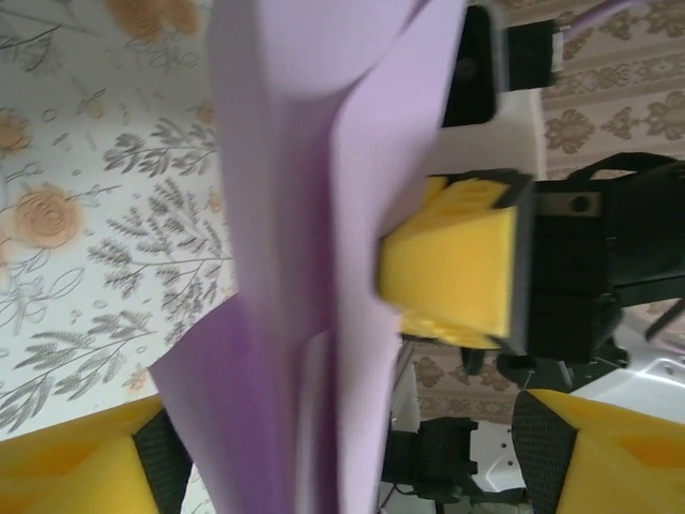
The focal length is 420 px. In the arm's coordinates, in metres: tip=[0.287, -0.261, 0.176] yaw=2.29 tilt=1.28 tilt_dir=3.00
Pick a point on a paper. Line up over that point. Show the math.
Paper: at (284, 213)
Spot straight below the gripper: (354, 410)
Error right in the image ≈ -0.025 m
Error up in the image ≈ 0.039 m
Image right, in the arm's axes = (cos(yaw), sin(yaw)) = (cos(2.29), sin(2.29)) = (-0.659, 0.752)
Image up, in the arm's axes = (-sin(yaw), cos(yaw)) = (-0.752, -0.659)
Move = error right * image right + error up * image up = -0.025 * (-0.659, 0.752) + 0.039 * (-0.752, -0.659) = (-0.013, -0.045) m
New position = tip + move = (0.287, -0.261) + (-0.013, -0.045) = (0.274, -0.306) m
Distance to move = sqrt((-0.013)^2 + (-0.045)^2) = 0.047 m
Already lined up (within 0.02 m)? 0.047 >= 0.02, so no
